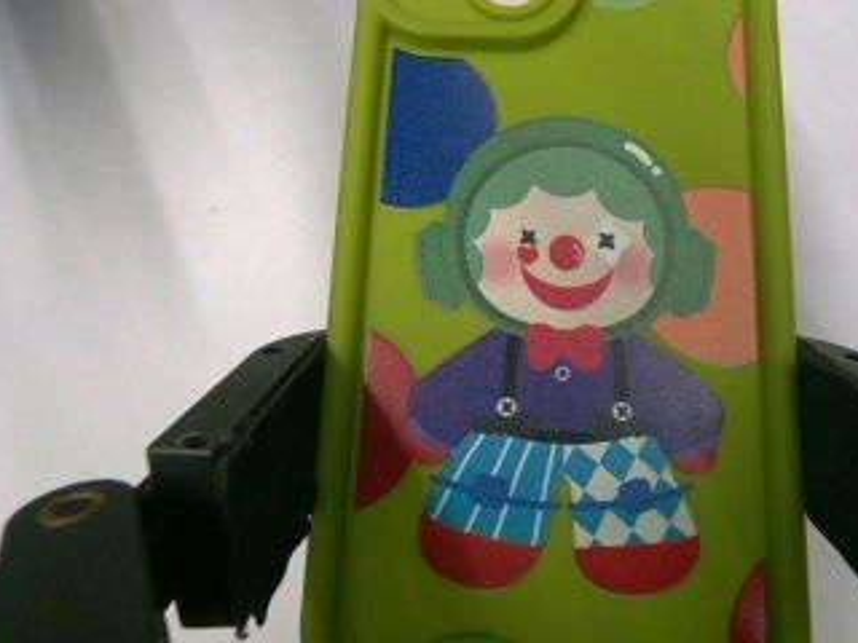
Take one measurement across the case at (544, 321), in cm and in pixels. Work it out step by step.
Physical span ≈ 6.6 cm
Opposite edges: (331, 321), (792, 321)
Apparent span = 792 − 331 = 461 px
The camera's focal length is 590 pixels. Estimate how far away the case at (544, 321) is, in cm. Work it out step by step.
Distance = focal length × physical span ÷ apparent span = 590 × 6.6 ÷ 461 = 8.4 cm
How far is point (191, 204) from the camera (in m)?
0.155
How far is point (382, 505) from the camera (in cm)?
8.1
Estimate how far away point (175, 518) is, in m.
0.060
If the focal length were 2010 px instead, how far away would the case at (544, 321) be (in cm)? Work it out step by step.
Distance = focal length × physical span ÷ apparent span = 2010 × 6.6 ÷ 461 = 28.8 cm
